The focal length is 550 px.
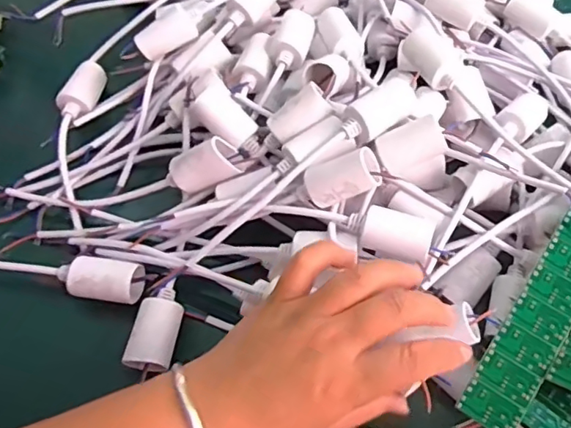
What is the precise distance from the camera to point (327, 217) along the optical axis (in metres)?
0.357

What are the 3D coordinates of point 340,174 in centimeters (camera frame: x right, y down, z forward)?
(3.6, -2.5, 34.3)

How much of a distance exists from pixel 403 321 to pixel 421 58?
212mm

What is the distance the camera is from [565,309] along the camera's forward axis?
31.2 cm

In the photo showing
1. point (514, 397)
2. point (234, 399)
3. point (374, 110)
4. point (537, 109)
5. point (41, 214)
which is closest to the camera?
point (234, 399)

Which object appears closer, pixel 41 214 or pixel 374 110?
pixel 374 110

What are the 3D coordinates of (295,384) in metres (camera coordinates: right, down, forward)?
(0.006, 0.082, 0.265)

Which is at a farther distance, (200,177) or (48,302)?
(48,302)

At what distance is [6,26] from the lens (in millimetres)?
567

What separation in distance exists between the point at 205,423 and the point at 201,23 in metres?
0.329

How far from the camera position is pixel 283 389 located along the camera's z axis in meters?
0.266

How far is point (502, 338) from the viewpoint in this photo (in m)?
0.315

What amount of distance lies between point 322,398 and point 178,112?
252 millimetres

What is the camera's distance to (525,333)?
0.312 m

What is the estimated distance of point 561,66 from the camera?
1.477 ft

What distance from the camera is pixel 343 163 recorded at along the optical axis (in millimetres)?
342

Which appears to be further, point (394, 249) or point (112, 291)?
point (112, 291)

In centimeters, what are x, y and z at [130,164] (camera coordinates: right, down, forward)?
(-11.8, -3.8, 45.7)

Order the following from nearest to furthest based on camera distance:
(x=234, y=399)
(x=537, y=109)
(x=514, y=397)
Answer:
(x=234, y=399) → (x=514, y=397) → (x=537, y=109)

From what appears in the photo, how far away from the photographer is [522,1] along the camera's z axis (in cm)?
45.9

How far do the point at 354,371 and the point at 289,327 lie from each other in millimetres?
42

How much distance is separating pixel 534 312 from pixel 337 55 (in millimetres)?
240

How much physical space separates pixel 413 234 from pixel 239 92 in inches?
7.28
